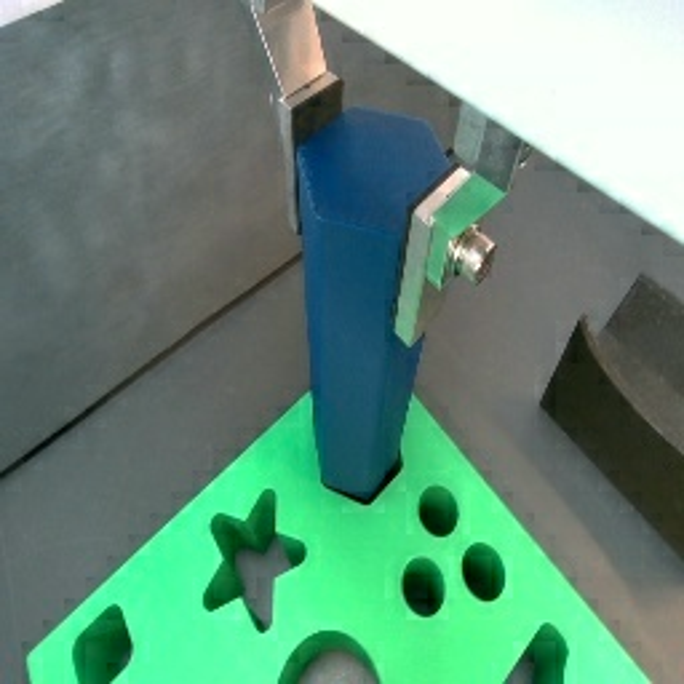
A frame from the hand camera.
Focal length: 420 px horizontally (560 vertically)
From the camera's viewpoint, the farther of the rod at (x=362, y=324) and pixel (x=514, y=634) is pixel (x=514, y=634).
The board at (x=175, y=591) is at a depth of 9in.
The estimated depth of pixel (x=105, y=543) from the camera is 11in.
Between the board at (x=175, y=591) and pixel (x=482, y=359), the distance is 10in.
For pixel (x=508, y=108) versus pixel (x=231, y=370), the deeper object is pixel (x=231, y=370).
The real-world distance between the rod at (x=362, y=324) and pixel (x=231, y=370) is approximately 9in.
